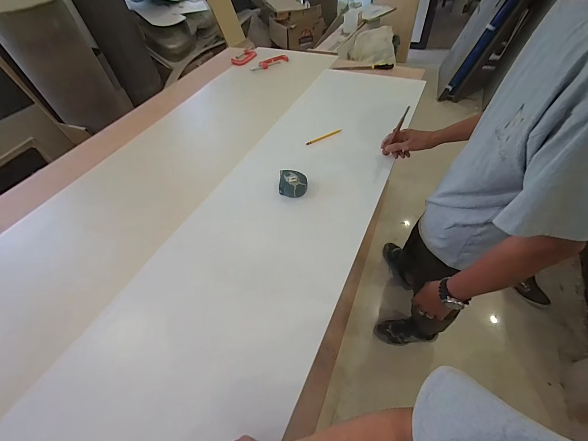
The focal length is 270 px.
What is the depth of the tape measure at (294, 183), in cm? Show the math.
Edge pixels: (278, 183), (307, 183)
Actual span ≈ 9.0 cm
Span in pixels = 307 − 278 = 29 px
Depth = focal length × actual span / span in pixels = 270 × 9.0 / 29 = 83.8 cm
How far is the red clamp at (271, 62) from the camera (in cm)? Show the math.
Edge pixels: (250, 69), (288, 56)
Actual span ≈ 22.5 cm
Span in pixels = √((288 − 250)² + (69 − 56)²) = 40 px
Depth = focal length × actual span / span in pixels = 270 × 22.5 / 40 = 151.9 cm
